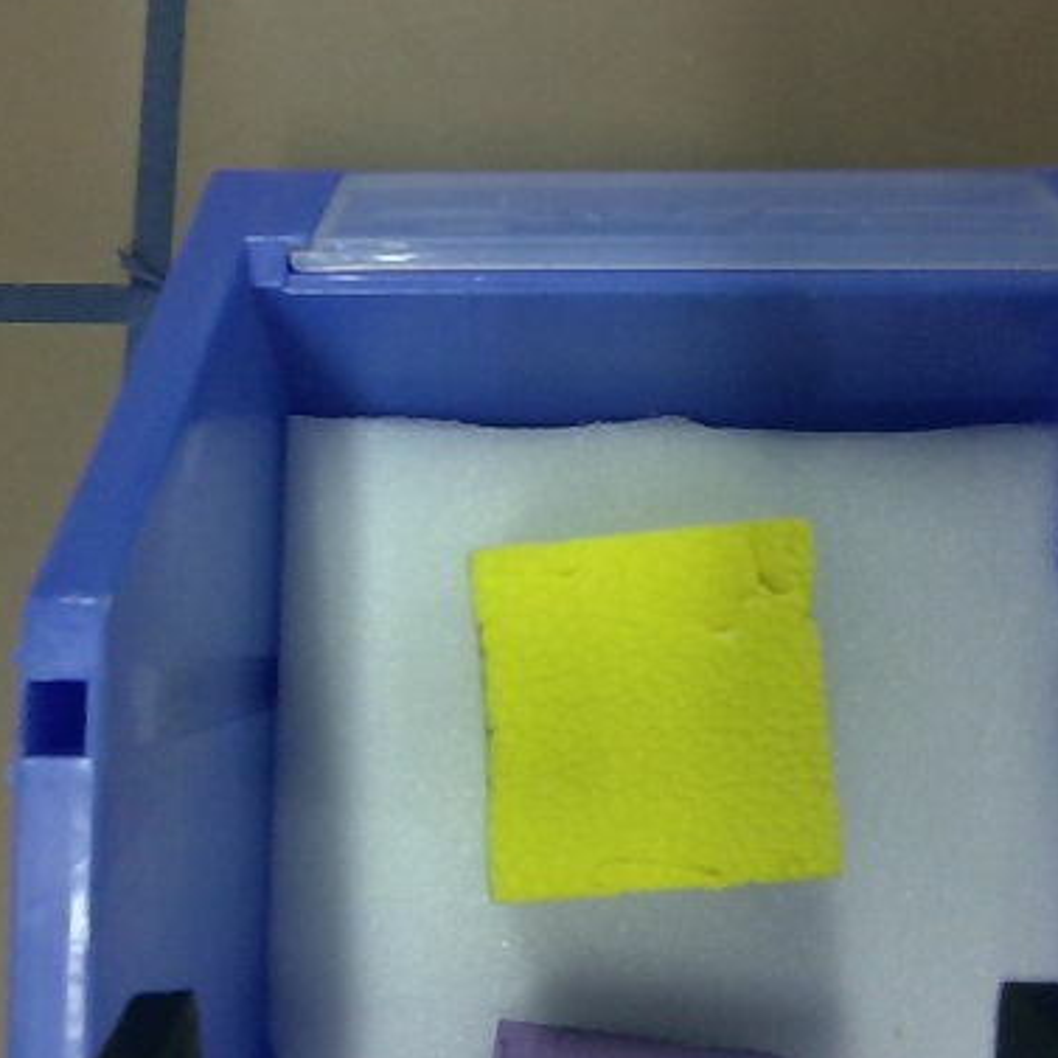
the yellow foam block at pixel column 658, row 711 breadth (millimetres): 55
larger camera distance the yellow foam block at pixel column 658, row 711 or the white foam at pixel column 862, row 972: white foam
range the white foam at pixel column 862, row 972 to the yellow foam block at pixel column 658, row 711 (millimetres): 94
